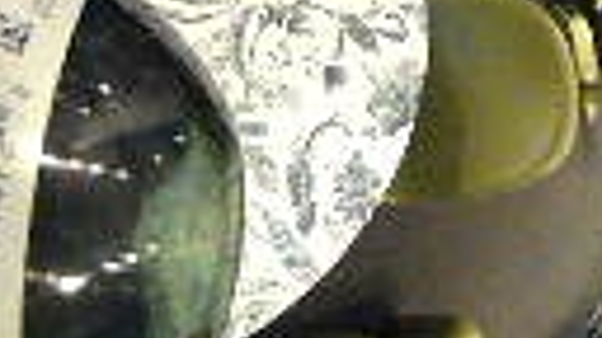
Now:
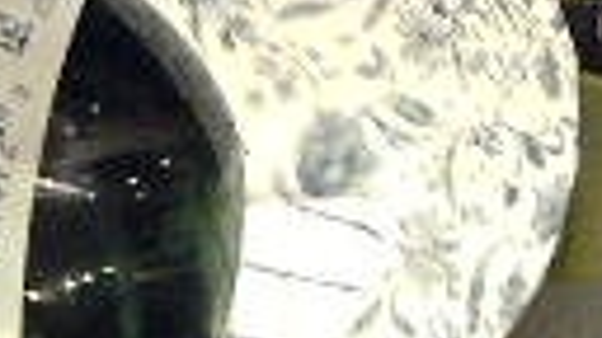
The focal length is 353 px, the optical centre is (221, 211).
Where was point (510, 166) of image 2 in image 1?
[327, 47]
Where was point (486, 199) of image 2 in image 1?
[297, 80]
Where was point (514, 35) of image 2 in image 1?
out of view
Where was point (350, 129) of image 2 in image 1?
hidden
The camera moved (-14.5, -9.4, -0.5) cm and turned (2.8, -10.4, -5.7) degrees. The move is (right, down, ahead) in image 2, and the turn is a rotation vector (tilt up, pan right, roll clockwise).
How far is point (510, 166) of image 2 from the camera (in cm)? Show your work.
Same point in image 1: (327, 47)
Lens distortion: too large to triangulate
Estimated depth: about 33.9 cm
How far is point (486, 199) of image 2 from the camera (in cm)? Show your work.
Same point in image 1: (297, 80)
Lens distortion: too large to triangulate
Estimated depth: about 33.5 cm
